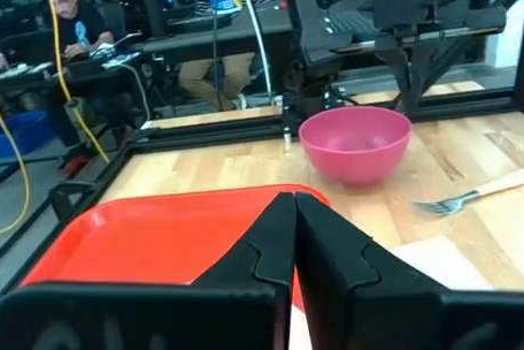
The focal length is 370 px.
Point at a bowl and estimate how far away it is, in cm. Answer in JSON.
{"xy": [354, 137], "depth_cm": 57.2}
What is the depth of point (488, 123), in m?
0.622
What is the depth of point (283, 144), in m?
0.678
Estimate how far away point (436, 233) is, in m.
0.416
